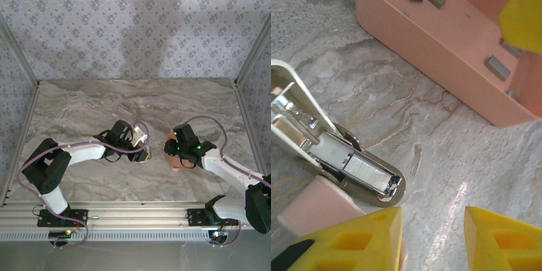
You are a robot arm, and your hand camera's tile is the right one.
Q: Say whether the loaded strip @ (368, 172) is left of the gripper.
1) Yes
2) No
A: 1) Yes
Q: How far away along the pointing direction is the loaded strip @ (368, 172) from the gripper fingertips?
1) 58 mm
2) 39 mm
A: 2) 39 mm
